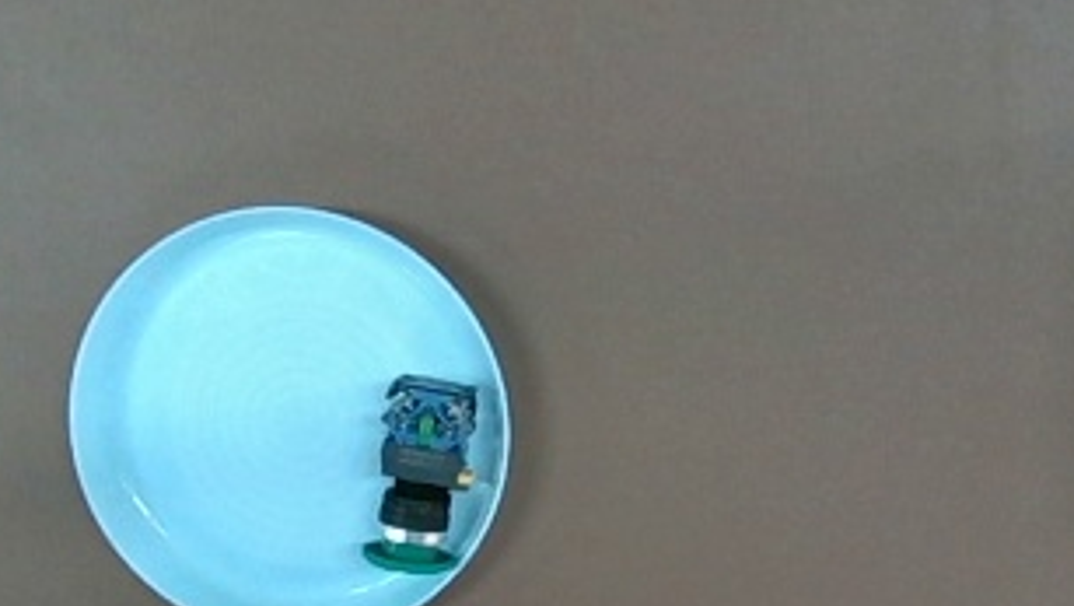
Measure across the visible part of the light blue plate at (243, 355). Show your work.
Real size ≈ 18.3 cm
Edge pixels: (71, 423), (509, 423)
Apparent size = 509 − 71 = 438 px
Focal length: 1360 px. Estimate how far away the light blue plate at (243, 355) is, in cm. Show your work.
Depth = focal length × real size / apparent size = 1360 × 18.3 / 438 = 56.8 cm
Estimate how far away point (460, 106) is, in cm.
55.5
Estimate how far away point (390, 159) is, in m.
0.56
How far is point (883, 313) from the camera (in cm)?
56.5
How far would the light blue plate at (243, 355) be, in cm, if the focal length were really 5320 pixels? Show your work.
Depth = focal length × real size / apparent size = 5320 × 18.3 / 438 = 222.3 cm
